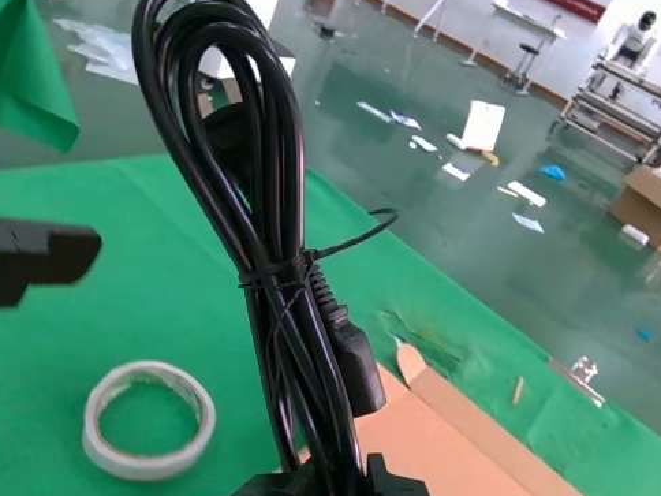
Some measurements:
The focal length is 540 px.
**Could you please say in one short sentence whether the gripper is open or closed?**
The gripper appears to be closed around a bundled black cable.

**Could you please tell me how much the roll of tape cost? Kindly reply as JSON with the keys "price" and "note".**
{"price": null, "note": "The price can't be told from the photo."}

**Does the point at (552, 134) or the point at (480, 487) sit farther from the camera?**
the point at (552, 134)

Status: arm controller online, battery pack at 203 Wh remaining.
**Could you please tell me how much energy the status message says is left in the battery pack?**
203 Wh

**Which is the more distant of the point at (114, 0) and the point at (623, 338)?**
the point at (114, 0)

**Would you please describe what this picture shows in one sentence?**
A bundled black cable is held up in front of a green-covered table with a roll of tape and some cardboard on it, with scattered litter on the floor beyond.

